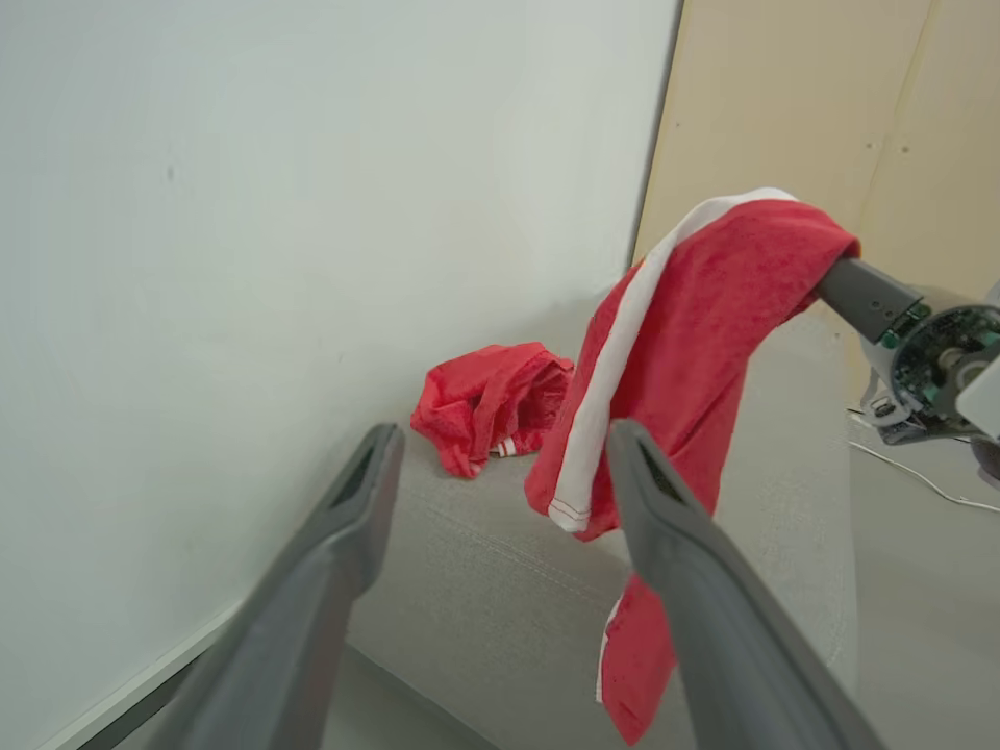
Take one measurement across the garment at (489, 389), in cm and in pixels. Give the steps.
Actual size ≈ 12.1 cm
Opposite edges: (473, 352), (517, 454)
Size in pixels = √((517 - 473)² + (454 - 352)²) = 111 px
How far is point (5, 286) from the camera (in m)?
0.380
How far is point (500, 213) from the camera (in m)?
0.946
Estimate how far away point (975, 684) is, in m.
0.725
